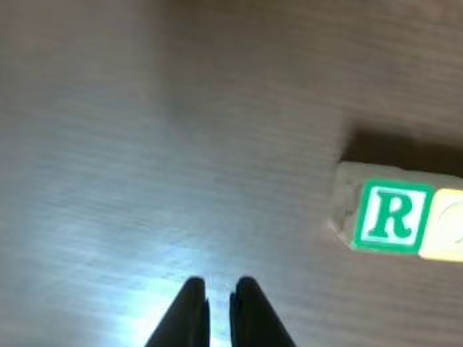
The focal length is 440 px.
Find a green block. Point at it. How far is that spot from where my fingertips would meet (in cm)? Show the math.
Where the fingertips would meet: at (212, 301), depth ≈ 9.5 cm
Green block: at (396, 201), depth ≈ 17.4 cm
Forward = object depth - fingertip depth = 17.4 - 9.5 = 7.9 cm
Right of the fingertips ≈ 7.3 cm
Down from the fingertips ≈ -1.2 cm
Total distance = sqrt(forward^2 + right^2 + down^2) = sqrt(7.9^2 + 7.3^2 + (-1.2)^2) = 10.8 cm
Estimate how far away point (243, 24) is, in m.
0.18
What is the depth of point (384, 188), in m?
0.17
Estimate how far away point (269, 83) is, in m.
0.19
